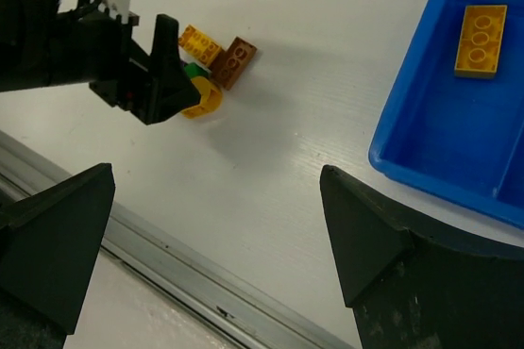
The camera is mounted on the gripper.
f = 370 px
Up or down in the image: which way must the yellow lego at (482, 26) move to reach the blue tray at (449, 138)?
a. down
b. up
a. down
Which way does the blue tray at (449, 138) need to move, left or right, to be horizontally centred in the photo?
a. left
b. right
a. left
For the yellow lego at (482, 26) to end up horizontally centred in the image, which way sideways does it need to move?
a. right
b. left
b. left
